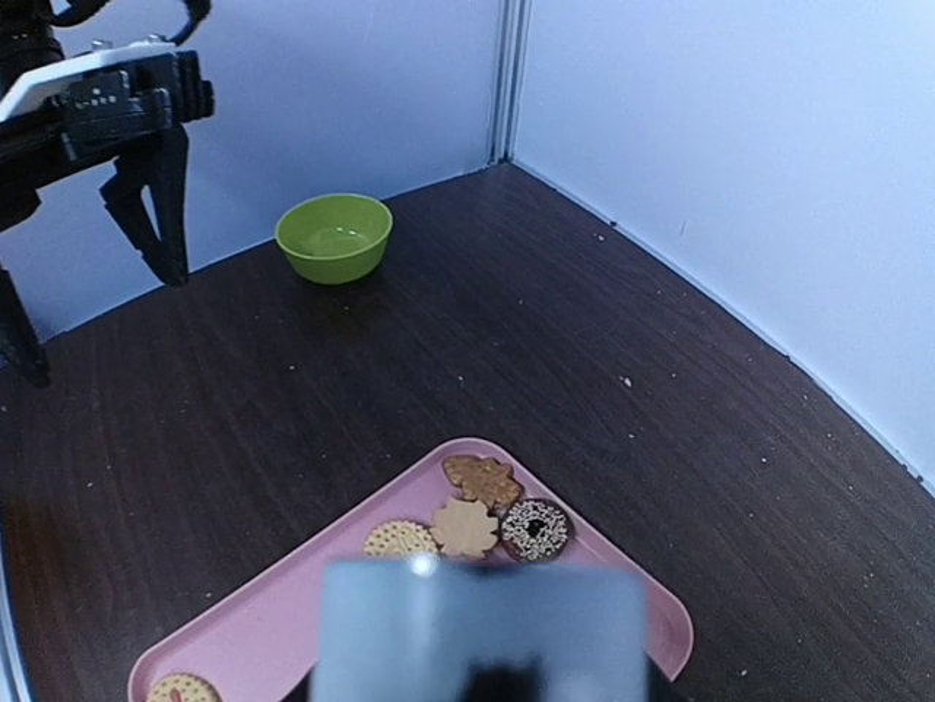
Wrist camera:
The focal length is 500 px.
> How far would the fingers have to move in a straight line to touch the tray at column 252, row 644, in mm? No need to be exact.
approximately 237 mm
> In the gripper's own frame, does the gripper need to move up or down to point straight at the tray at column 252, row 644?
down
